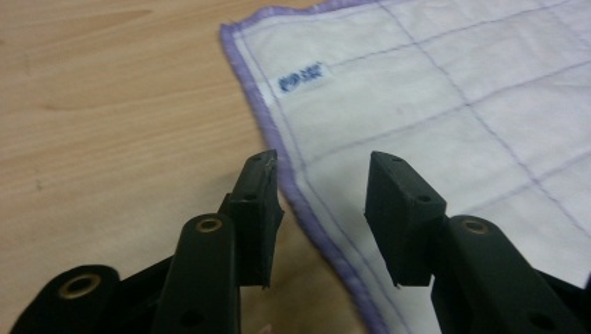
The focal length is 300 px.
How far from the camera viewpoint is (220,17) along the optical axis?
0.169 metres

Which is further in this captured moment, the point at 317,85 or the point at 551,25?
the point at 551,25

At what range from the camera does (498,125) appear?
14.4 cm

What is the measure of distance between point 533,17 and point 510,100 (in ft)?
0.250

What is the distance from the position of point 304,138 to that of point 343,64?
0.051 metres

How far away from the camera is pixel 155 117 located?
13.6 centimetres

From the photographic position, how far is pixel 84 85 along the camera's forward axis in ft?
0.465

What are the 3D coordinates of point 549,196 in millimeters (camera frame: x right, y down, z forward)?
(109, 13, 128)

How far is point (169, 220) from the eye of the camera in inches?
4.52

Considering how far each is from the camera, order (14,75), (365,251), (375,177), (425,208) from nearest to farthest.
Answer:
(425,208) → (375,177) → (365,251) → (14,75)

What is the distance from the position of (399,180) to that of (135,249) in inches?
3.71

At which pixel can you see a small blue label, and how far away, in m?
[301, 77], 0.152 m

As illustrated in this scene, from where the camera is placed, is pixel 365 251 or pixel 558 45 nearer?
pixel 365 251

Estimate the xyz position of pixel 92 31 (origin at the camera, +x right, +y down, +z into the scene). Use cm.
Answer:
(-10.7, -7.2, 15.9)

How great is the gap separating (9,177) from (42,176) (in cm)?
1.2

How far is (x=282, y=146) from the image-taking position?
132mm

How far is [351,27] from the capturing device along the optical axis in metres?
0.171

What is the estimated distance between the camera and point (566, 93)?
0.156 m
